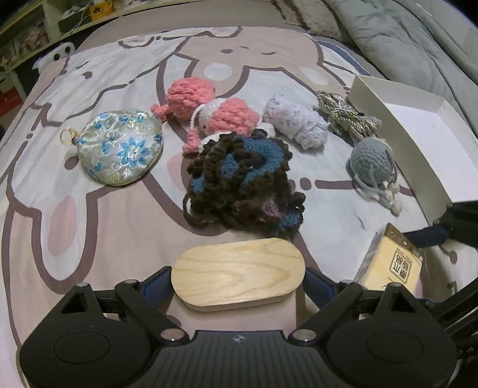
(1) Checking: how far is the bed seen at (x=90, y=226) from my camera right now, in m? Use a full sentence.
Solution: The camera's distance to the bed comes out to 0.163 m.
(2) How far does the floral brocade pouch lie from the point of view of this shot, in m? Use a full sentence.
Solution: Measured from the camera, the floral brocade pouch is 0.178 m away.
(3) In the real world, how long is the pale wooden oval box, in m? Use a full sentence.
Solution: The estimated length of the pale wooden oval box is 0.088 m.
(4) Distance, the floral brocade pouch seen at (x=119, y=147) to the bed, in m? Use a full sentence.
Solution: Going straight from the floral brocade pouch to the bed covers 0.076 m.
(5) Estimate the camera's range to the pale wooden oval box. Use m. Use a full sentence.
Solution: The camera sees the pale wooden oval box at a depth of 0.137 m.
